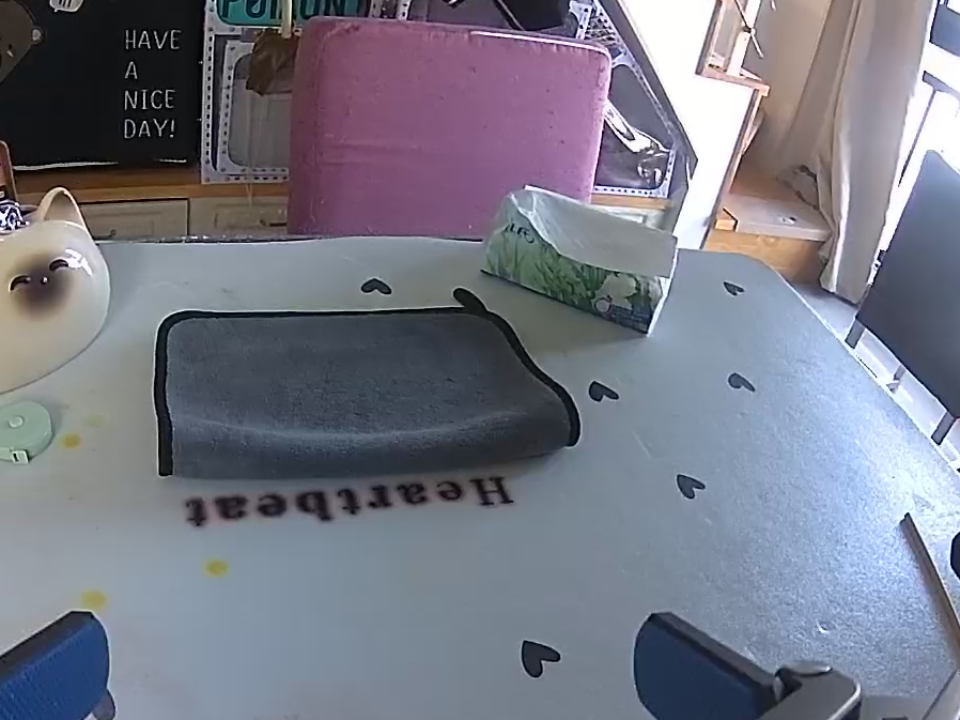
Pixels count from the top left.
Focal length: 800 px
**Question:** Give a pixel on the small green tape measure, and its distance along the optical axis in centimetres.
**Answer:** <18, 430>, 51.2 cm

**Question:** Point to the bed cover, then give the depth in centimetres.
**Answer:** I'd need a view that shows the bed cover, and this one doesn't.

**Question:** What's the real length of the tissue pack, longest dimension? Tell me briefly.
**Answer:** 17.4 cm or so.

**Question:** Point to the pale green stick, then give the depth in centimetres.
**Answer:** I don't see any pale green stick in this image.

